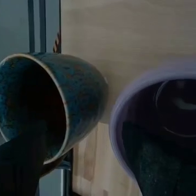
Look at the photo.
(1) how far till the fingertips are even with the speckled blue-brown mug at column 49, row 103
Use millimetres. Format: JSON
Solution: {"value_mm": 98}
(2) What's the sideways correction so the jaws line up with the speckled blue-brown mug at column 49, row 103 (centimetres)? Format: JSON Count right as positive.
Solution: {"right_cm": -3.7}
